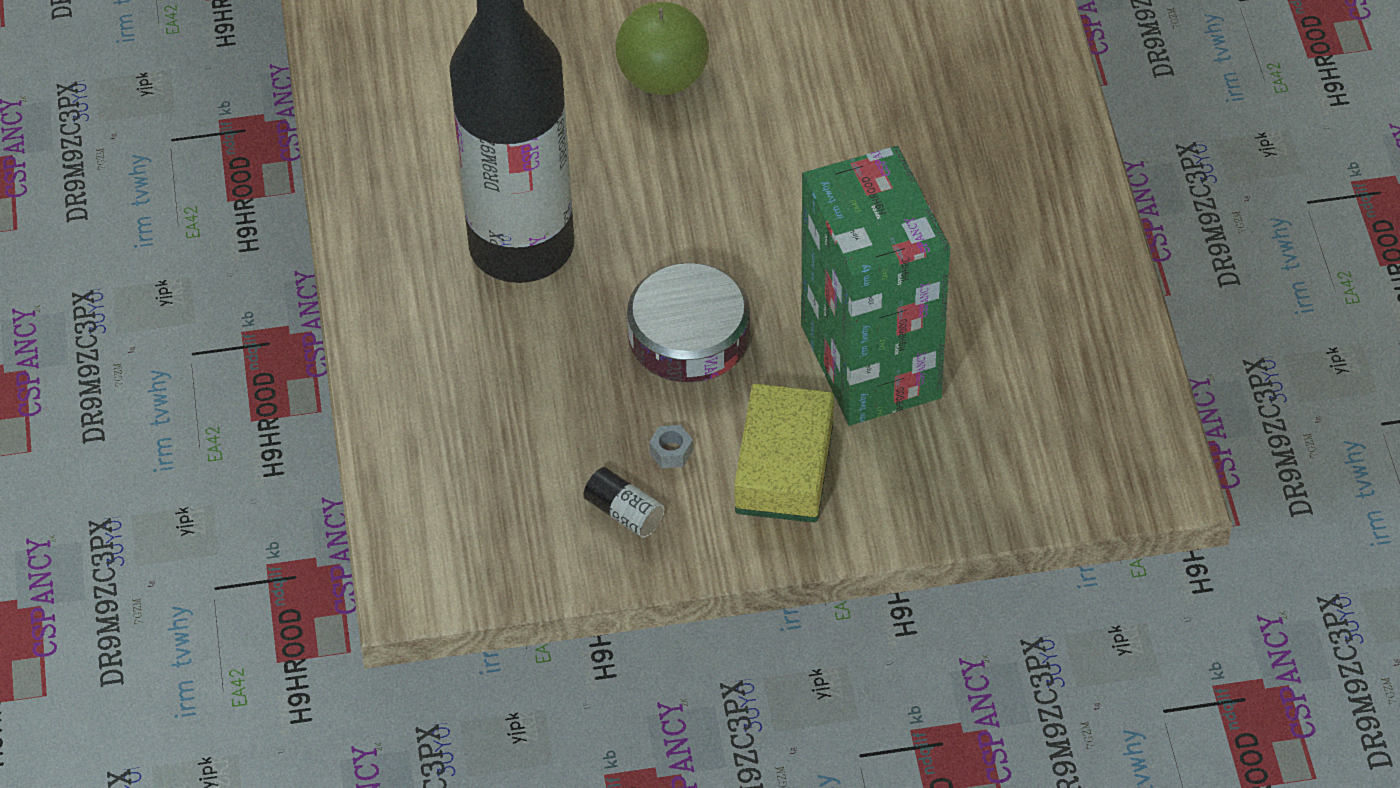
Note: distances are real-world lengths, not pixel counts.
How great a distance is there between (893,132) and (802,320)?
0.635 ft

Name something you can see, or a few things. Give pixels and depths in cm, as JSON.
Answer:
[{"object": "battery", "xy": [623, 502], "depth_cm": 247.6}, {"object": "box", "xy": [873, 284], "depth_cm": 242.3}]

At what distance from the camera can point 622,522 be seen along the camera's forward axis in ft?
8.140

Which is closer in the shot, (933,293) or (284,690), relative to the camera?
(933,293)

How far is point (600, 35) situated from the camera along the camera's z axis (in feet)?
9.061

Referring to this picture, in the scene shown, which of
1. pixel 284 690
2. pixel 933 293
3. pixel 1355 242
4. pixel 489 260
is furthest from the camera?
pixel 1355 242

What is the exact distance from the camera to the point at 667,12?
269.0 centimetres

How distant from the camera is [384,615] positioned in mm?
2455

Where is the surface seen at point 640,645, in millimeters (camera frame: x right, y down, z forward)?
(-51, 215, 3175)

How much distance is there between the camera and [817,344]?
256.1 cm

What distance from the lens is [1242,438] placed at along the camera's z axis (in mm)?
3295

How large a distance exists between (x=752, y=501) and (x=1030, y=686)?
0.726 meters

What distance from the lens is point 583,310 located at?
102.59 inches

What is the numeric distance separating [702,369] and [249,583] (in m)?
0.799

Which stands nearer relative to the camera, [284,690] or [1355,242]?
[284,690]

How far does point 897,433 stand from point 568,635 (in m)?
0.268

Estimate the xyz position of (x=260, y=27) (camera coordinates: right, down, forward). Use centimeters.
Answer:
(-42.8, -35.7, 361.3)

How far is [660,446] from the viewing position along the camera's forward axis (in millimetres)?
2517
